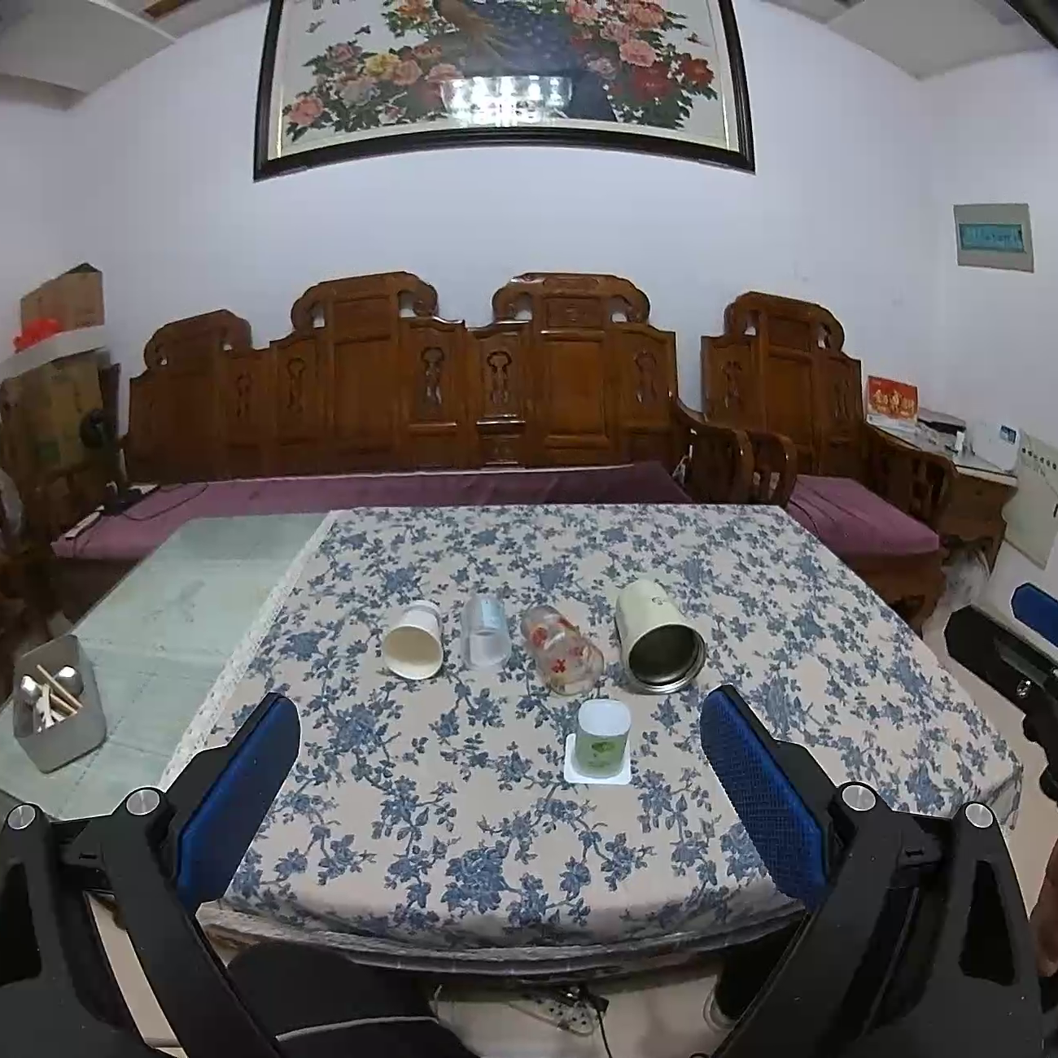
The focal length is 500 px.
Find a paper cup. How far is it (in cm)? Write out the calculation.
Position in the image: (413, 641)
Edges: (380, 645), (441, 638)
Size in the image = sqrt((441 - 380)**2 + (645 - 638)**2) = 61 px
True size ~ 7.0 cm
Depth = focal length * true size / size in the image = 500 * 7.0 / 61 = 57.4 cm
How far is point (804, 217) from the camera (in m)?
1.308
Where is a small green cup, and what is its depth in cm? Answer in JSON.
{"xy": [602, 737], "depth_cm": 40.1}
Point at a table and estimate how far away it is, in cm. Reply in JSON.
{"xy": [869, 668], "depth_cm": 51.9}
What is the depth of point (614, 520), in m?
0.948
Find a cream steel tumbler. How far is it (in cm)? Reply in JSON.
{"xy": [657, 640], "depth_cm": 54.1}
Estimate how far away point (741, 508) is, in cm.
100.1
